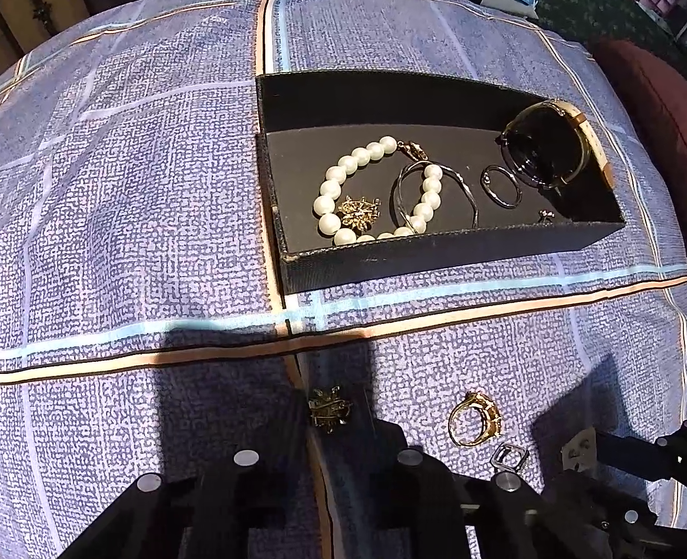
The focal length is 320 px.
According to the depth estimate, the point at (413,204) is 6.4 inches from the camera.
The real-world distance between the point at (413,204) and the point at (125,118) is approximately 7.3 inches.
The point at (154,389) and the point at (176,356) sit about 0.7 inches from each other.
